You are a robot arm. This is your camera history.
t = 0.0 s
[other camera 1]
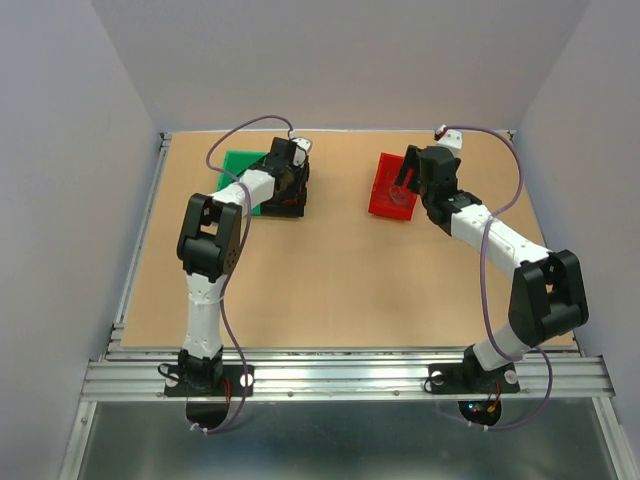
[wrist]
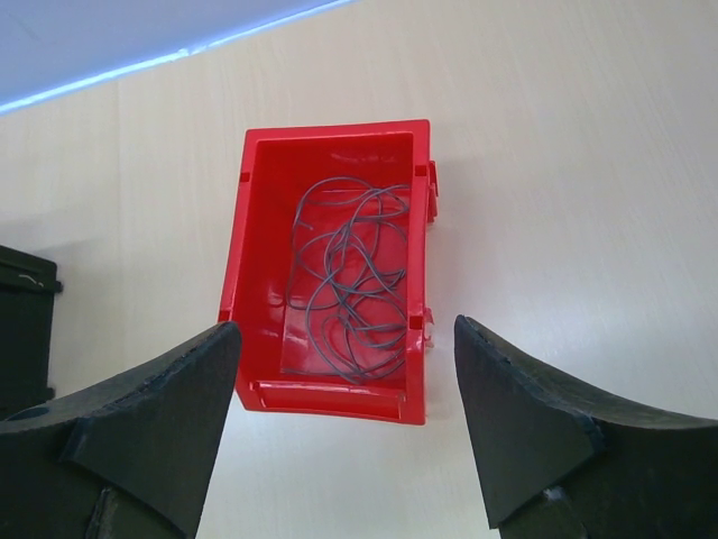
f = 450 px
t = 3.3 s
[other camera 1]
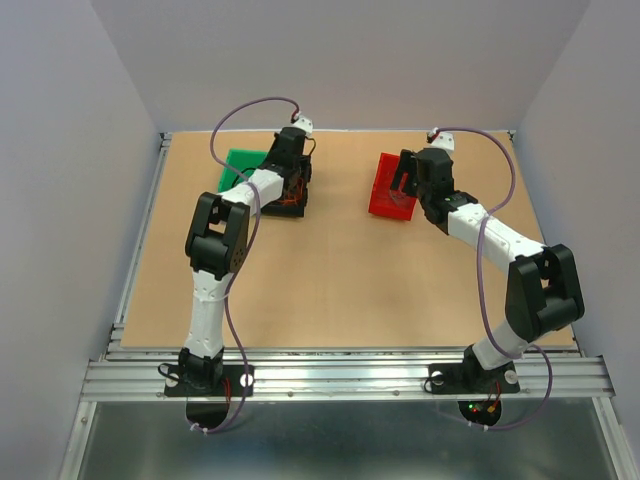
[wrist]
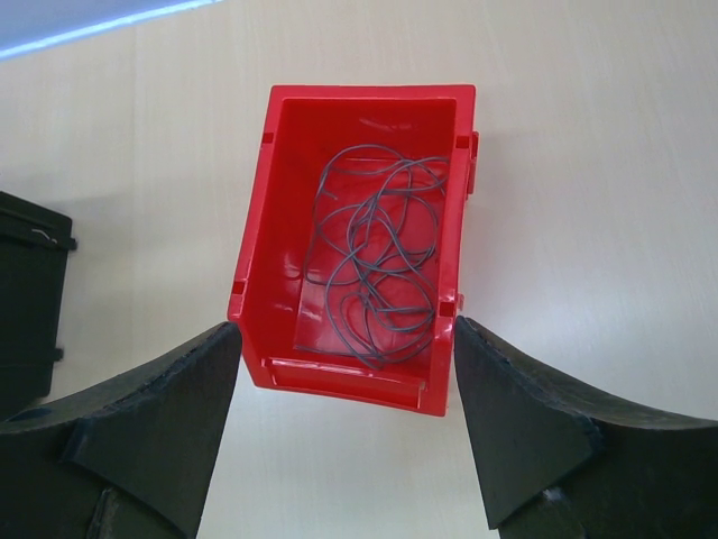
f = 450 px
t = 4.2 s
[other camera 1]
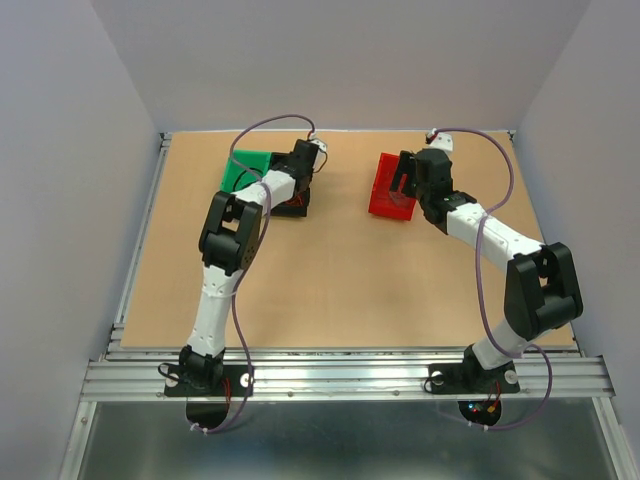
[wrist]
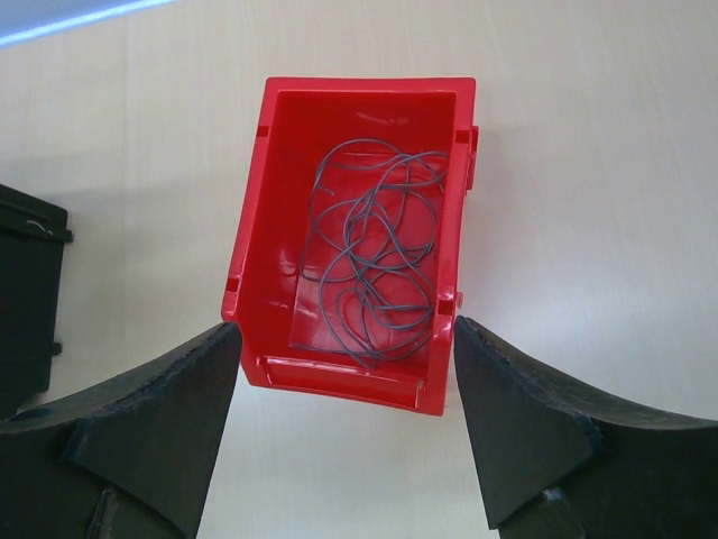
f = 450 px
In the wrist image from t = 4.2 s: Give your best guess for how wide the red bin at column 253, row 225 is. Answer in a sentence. The physical width of the red bin at column 253, row 225 comes out to 4.6 inches.
